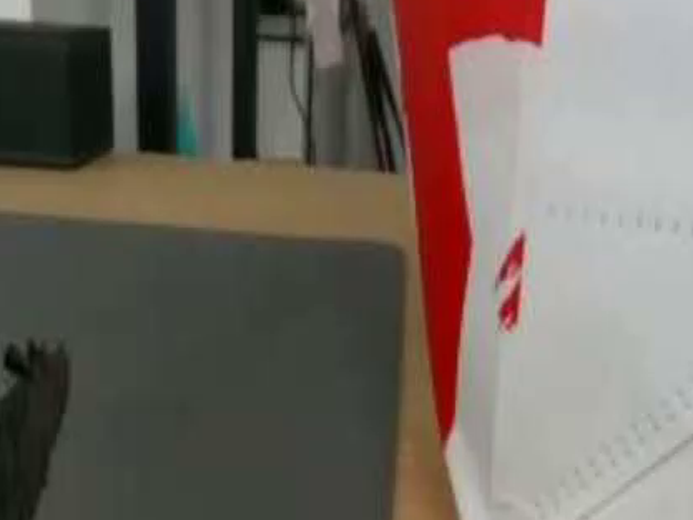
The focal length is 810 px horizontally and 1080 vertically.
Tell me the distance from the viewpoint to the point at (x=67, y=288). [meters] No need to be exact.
0.52

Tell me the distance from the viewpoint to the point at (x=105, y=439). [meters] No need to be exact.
0.37

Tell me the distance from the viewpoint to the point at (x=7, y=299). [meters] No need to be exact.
0.50

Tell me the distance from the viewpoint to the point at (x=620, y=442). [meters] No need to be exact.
0.25

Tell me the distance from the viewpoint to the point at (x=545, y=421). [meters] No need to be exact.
0.26

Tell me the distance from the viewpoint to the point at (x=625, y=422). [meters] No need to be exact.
0.25

